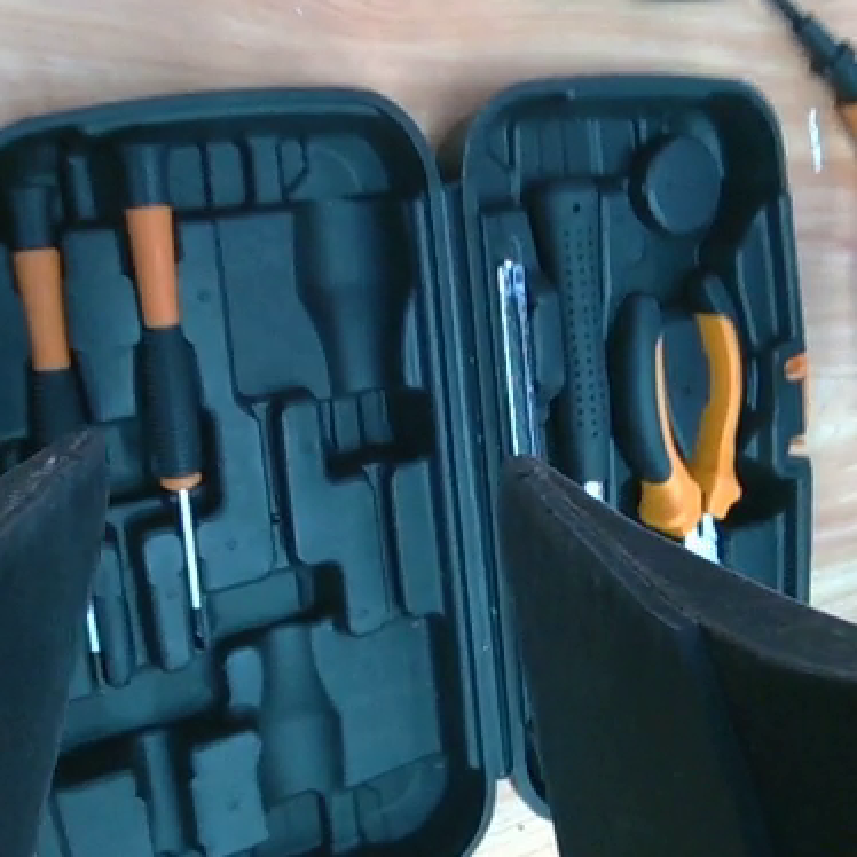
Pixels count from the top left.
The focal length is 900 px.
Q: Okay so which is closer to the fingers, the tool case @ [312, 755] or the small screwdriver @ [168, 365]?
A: The small screwdriver
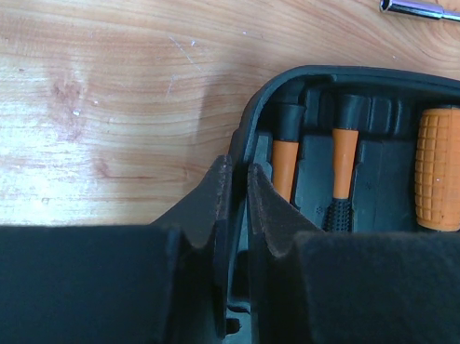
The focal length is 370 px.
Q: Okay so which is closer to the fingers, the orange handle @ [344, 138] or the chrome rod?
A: The orange handle
